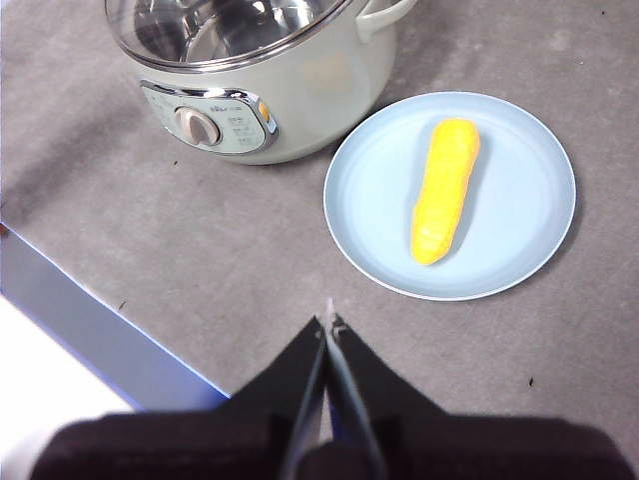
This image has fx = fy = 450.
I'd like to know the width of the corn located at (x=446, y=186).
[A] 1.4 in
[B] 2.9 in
A
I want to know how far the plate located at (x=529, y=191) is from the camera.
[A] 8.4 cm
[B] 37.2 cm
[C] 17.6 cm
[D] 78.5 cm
B
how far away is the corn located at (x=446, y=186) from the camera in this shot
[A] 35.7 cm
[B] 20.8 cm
A
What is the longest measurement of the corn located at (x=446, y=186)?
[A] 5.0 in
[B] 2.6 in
A
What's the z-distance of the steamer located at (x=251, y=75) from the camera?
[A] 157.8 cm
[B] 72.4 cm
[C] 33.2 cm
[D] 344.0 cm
C
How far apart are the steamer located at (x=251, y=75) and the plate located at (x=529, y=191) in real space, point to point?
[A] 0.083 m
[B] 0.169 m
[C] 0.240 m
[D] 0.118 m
C
